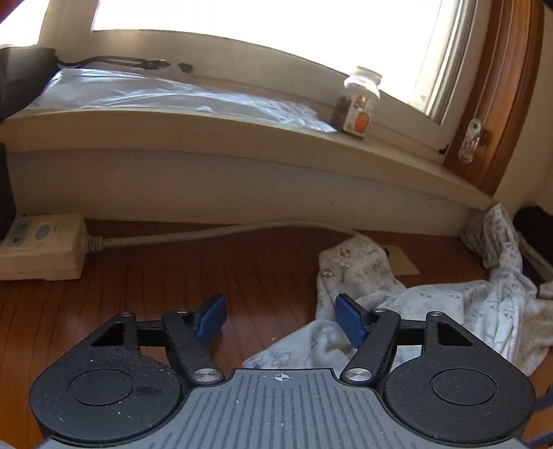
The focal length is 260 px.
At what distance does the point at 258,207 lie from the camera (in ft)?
0.837

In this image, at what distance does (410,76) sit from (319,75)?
0.669 feet

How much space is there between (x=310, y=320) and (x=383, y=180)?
15.4 cm

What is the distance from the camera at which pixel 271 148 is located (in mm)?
185

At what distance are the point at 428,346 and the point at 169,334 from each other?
8.3 centimetres

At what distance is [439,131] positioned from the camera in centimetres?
39.9

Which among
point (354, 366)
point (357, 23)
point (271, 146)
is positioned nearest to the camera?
point (354, 366)

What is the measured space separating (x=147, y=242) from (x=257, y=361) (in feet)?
0.429

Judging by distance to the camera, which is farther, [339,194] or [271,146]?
[339,194]

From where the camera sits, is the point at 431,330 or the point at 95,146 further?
the point at 95,146

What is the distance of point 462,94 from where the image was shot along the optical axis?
35.7 centimetres

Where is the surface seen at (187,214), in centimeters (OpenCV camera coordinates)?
(-8.7, -1.9, 23.1)

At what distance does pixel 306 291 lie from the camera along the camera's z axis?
21.2 centimetres

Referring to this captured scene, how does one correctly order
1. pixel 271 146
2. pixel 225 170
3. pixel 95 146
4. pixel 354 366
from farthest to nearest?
pixel 225 170 → pixel 271 146 → pixel 95 146 → pixel 354 366

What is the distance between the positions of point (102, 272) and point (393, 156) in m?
0.294

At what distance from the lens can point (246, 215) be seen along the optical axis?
256 millimetres

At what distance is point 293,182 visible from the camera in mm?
253

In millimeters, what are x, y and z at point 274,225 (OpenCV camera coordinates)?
(-6, -10, 271)

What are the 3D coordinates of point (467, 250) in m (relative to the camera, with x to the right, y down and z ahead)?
(0.366, 0.031, 0.407)

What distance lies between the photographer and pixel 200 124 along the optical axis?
15.7 centimetres

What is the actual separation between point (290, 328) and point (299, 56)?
0.994 ft

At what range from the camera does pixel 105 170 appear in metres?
0.168

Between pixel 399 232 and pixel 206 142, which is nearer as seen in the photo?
pixel 206 142
